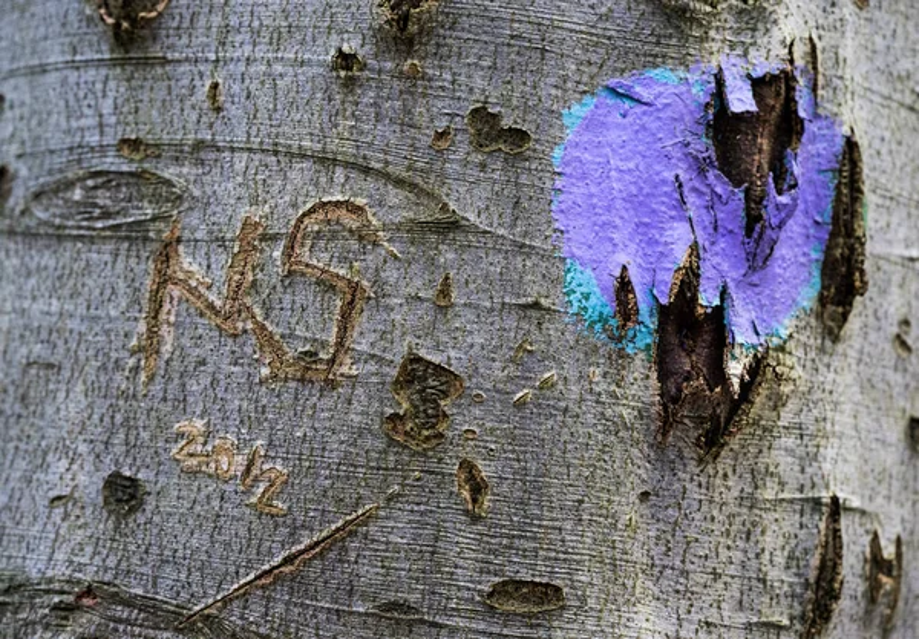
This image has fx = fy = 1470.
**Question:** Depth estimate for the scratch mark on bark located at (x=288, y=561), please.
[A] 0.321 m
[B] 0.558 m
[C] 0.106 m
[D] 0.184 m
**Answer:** [B]

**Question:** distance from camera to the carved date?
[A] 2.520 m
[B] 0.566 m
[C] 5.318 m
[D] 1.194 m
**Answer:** [B]

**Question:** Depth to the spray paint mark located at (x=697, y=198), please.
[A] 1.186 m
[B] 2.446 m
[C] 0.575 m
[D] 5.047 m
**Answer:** [C]

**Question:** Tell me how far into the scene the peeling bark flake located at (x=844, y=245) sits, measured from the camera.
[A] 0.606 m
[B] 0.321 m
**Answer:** [A]

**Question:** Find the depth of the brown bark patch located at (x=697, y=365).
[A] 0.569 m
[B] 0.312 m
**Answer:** [A]

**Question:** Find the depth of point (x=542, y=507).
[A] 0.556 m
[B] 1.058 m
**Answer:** [A]

